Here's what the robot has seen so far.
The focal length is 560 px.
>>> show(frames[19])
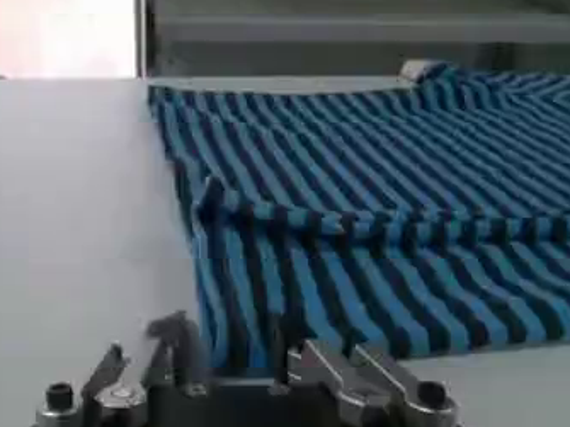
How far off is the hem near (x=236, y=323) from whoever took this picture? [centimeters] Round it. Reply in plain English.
The camera is 22 cm from the hem near (x=236, y=323).
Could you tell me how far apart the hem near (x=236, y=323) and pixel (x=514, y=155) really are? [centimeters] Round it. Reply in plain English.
They're about 28 cm apart.
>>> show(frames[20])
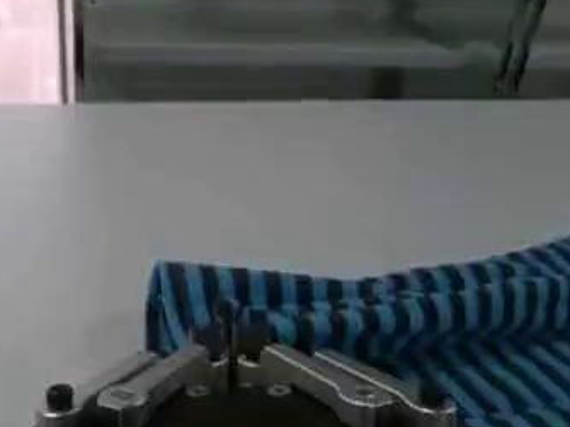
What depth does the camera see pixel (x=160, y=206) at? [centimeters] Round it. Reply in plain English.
Roughly 40 cm from the viewpoint.
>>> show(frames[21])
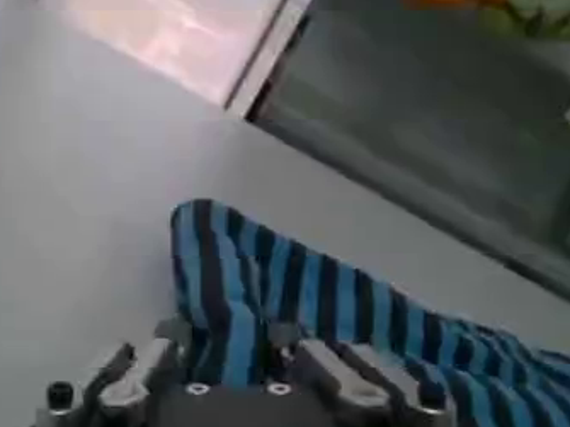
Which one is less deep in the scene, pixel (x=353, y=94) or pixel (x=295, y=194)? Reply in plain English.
It's pixel (x=295, y=194).
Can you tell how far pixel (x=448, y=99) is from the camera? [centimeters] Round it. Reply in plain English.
That's 152 cm.
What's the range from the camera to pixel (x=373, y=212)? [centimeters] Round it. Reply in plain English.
The depth is 56 cm.
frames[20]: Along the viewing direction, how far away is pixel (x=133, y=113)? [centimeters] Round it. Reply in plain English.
Estimated at 56 cm.
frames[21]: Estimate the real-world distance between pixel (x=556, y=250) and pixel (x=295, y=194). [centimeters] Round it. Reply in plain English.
Roughly 121 cm in a straight line.
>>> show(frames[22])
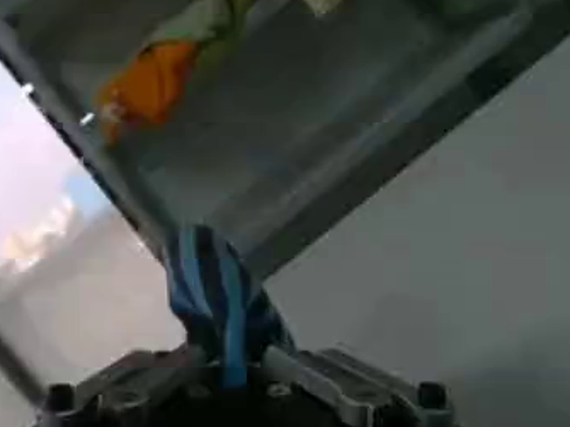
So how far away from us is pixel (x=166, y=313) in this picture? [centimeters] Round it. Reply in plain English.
Roughly 173 cm.
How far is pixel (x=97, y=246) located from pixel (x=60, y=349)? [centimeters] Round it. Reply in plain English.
Around 36 cm, point to point.
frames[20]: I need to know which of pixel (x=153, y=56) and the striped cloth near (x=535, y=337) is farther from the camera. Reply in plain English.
Pixel (x=153, y=56) lies farther out.
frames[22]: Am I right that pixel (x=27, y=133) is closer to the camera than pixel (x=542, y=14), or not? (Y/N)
N.
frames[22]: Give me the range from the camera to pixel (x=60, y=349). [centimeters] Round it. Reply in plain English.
I'd estimate 170 cm.
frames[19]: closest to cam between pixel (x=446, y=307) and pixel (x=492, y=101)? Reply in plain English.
Pixel (x=446, y=307), I think.
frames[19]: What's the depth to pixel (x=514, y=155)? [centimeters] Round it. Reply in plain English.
Its depth is about 41 cm.
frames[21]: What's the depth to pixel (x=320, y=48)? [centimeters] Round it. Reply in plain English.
That's 145 cm.
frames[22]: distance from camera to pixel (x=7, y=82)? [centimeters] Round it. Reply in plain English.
Roughly 155 cm from the viewpoint.
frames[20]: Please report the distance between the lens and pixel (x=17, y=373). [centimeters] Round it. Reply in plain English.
Maybe 24 cm.
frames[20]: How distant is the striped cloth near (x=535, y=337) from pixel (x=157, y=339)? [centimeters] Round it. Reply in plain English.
Straight line: 20 cm.
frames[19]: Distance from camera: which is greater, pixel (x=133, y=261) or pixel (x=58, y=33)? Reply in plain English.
That's pixel (x=58, y=33).
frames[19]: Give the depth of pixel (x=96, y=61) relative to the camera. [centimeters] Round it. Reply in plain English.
152 cm, roughly.
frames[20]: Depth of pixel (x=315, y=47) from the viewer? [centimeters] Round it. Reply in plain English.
About 124 cm.
